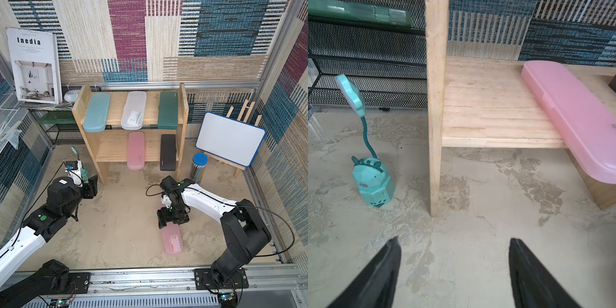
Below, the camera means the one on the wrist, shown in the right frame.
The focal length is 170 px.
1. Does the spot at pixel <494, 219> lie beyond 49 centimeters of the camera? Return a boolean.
false
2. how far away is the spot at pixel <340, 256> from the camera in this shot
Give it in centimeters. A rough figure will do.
29 centimeters
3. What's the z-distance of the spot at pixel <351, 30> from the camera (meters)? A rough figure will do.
0.40 meters
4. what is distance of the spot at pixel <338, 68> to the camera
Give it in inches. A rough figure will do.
18 inches
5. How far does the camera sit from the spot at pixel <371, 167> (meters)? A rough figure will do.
0.29 meters
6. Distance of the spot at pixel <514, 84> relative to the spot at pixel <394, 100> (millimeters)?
388 millimeters
